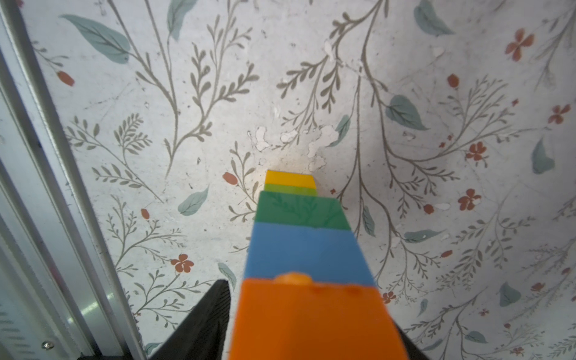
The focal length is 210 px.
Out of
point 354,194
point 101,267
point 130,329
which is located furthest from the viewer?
point 130,329

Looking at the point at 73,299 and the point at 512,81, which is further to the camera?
the point at 73,299

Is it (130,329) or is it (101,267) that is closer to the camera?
(101,267)

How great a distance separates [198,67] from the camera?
0.376 feet

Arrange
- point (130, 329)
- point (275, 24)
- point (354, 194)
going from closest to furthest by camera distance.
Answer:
point (275, 24), point (354, 194), point (130, 329)

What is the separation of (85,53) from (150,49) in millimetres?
36

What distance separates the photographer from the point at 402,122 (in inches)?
5.08

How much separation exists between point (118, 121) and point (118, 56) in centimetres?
3.5

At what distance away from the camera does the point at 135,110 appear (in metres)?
0.12

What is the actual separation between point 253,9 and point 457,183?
0.554 feet

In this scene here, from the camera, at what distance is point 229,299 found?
0.10 metres

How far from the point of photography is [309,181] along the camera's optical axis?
131 millimetres

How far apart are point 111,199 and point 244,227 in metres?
0.10

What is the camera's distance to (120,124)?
0.13 m

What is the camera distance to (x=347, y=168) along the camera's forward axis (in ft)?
0.46

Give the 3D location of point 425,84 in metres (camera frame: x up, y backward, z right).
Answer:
(0.053, -0.121, 0.082)

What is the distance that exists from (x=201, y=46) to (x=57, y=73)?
8.4cm

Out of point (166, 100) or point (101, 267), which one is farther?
point (101, 267)

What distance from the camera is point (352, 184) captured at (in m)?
0.15

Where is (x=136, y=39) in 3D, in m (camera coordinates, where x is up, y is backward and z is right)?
(0.071, -0.109, -0.082)

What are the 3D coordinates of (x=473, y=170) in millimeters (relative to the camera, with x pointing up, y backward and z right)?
(6, -143, 130)

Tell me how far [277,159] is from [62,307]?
0.24 m

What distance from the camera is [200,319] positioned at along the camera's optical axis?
7.0 centimetres
